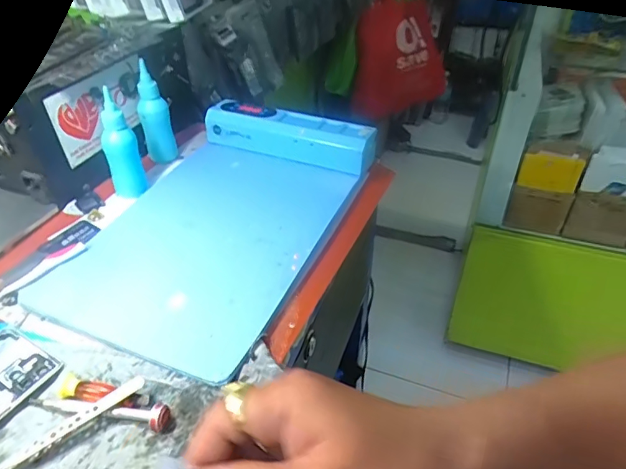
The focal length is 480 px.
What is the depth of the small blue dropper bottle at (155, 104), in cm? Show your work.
Edges: (141, 57), (164, 163)
Physical size across the line of sight ~ 12.8 cm
Size in the image = sqrt((164 - 141)**2 + (163 - 57)**2) = 108 px
Depth = focal length * physical size / size in the image = 480 * 12.8 / 108 = 56.9 cm
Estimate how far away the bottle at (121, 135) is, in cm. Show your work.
Edges: (103, 86), (137, 197)
Physical size across the line of sight ~ 12.4 cm
Size in the image = sqrt((137 - 103)**2 + (197 - 86)**2) = 116 px
Depth = focal length * physical size / size in the image = 480 * 12.4 / 116 = 51.3 cm
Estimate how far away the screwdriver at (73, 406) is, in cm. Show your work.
Edges: (30, 403), (170, 411)
Physical size across the line of sight ~ 9.7 cm
Size in the image = sqrt((170 - 30)**2 + (411 - 403)**2) = 140 px
Depth = focal length * physical size / size in the image = 480 * 9.7 / 140 = 33.3 cm
